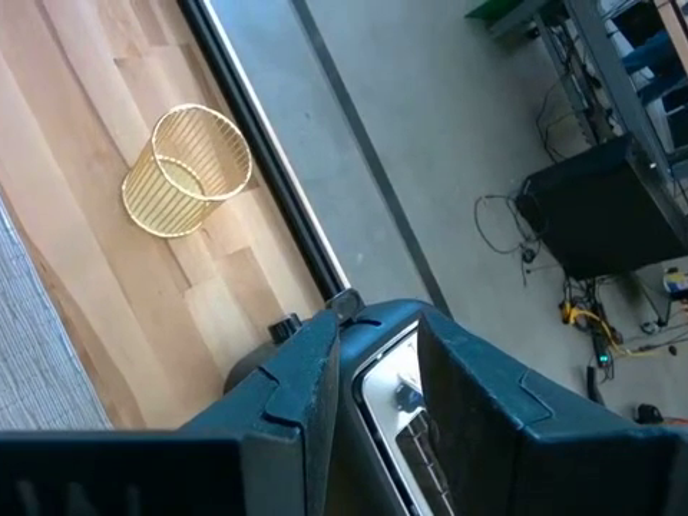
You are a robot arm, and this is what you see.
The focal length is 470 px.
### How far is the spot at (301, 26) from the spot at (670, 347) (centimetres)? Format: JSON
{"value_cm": 276.8}

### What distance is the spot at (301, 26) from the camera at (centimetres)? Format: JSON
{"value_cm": 182.8}

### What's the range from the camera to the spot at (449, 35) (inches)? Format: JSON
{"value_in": 96.3}

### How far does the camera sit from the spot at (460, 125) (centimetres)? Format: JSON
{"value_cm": 228.0}

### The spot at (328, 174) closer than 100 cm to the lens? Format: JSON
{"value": false}

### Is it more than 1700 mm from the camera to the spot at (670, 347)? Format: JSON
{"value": true}

